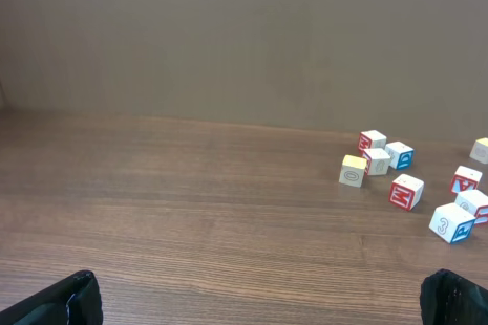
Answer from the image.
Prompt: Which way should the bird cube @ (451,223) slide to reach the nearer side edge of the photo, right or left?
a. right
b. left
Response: a

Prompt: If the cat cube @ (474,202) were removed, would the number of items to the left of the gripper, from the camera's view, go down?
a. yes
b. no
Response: b

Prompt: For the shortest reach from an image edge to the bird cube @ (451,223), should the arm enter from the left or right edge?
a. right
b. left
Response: a

